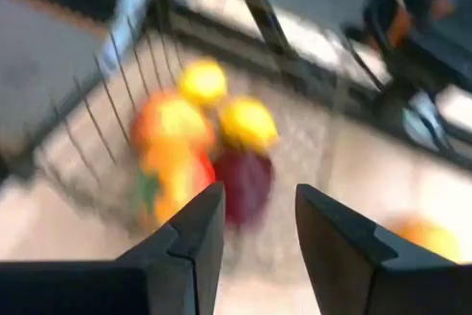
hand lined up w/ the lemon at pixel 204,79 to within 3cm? No
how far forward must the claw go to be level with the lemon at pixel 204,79 28cm
